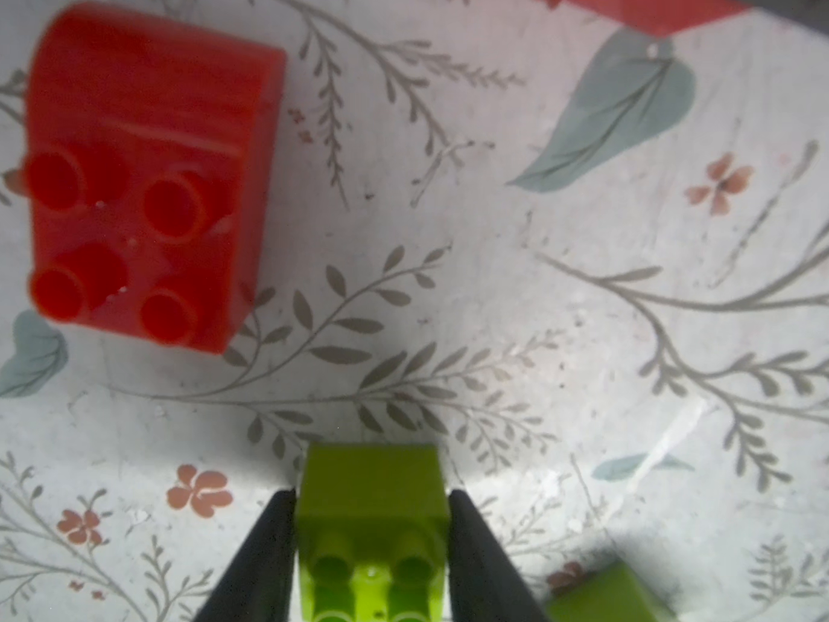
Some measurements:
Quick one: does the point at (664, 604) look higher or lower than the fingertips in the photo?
The point at (664, 604) is lower in the photo.

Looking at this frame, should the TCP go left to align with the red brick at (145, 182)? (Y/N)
Y

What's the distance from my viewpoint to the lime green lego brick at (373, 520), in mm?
Approximately 81 millimetres.

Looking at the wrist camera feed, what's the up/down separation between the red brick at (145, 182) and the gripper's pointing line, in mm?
Roughly 73 millimetres up.

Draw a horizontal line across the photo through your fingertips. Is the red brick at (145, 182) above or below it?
The red brick at (145, 182) appears above the fingertips in the photo.

